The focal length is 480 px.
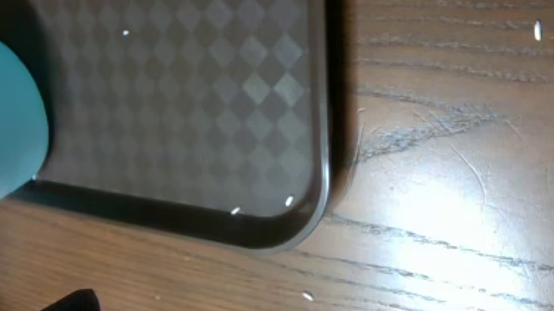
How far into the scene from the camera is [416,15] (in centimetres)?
18.9

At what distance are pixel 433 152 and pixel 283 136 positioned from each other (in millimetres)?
72

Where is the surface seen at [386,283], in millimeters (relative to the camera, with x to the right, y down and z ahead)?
(55, 64, 232)

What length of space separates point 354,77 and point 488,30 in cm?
6.0

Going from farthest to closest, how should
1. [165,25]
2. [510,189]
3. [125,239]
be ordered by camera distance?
[125,239]
[165,25]
[510,189]

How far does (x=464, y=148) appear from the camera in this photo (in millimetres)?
194

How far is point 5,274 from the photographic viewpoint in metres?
0.40

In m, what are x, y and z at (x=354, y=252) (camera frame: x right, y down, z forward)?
(0.039, 0.049, 0.237)

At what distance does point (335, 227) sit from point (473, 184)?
0.07 metres

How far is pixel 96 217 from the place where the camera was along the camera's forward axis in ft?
1.01

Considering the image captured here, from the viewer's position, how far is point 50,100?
0.31 metres

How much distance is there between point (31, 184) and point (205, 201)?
0.471ft

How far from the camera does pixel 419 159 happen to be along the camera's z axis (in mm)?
206

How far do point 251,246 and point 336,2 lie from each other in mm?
129

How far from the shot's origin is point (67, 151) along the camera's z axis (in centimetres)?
31.6

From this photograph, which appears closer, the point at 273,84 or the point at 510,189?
the point at 510,189

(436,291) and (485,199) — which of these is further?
(436,291)

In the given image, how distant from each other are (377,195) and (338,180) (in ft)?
0.07

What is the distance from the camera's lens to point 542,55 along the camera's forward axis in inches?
6.66

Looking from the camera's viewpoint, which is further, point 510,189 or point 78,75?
point 78,75

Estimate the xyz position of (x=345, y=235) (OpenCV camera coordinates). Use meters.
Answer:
(0.035, 0.040, 0.236)

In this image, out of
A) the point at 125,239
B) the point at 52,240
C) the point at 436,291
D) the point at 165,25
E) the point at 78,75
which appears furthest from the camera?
the point at 52,240

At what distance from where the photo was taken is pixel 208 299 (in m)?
0.30
